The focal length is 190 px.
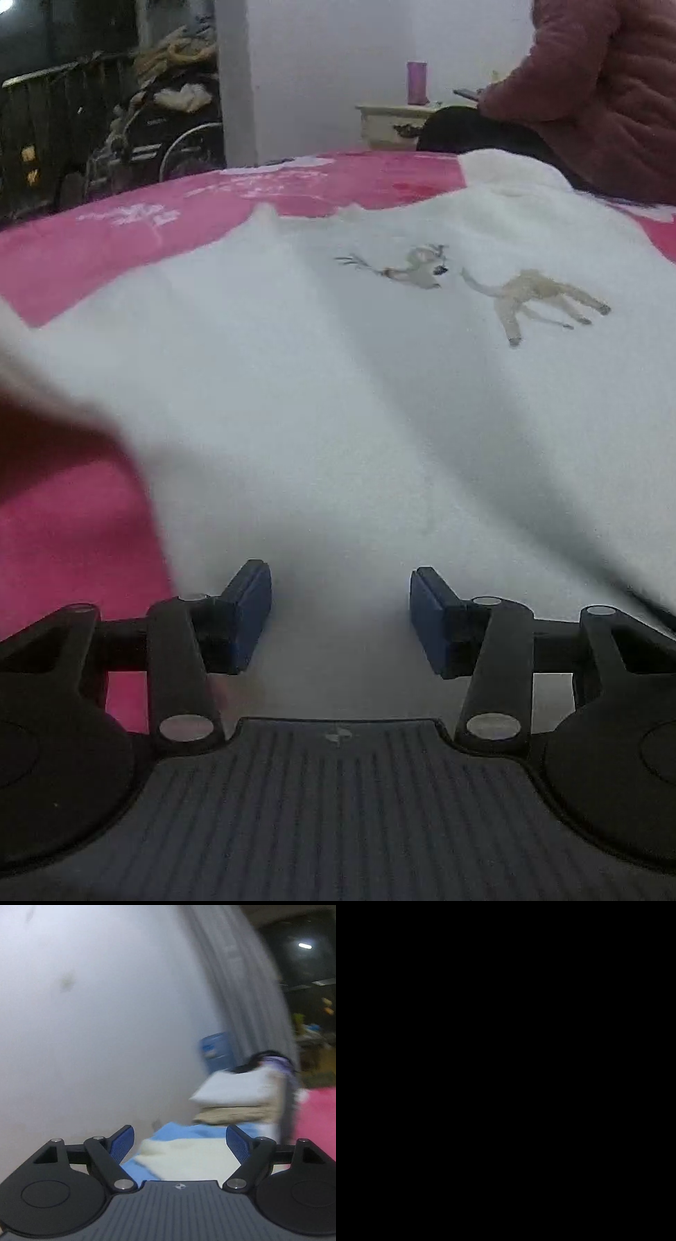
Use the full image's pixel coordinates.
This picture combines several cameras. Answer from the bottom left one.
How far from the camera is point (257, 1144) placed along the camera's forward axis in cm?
8.6

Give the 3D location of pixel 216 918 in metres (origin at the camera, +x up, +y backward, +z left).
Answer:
(1.281, -1.181, -0.366)

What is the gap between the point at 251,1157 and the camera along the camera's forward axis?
0.235 feet

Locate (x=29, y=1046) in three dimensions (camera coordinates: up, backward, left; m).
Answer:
(0.140, -0.768, 0.687)

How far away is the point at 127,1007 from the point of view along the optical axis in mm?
1145

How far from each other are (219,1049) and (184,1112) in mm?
547

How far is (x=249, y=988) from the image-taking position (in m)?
1.266

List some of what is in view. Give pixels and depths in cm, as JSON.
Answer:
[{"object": "wall", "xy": [79, 1008], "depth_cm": 94.5}]

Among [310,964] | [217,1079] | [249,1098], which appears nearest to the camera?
[249,1098]

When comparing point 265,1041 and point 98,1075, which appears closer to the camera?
point 98,1075

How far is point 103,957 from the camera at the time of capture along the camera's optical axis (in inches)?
40.30

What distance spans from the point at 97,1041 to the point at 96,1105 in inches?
13.70

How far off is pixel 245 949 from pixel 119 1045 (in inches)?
45.92

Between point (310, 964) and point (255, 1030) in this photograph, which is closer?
point (255, 1030)

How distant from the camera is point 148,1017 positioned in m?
1.251

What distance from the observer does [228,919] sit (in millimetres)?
1126

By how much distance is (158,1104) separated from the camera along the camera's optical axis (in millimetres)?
1246

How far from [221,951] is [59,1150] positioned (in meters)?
1.665
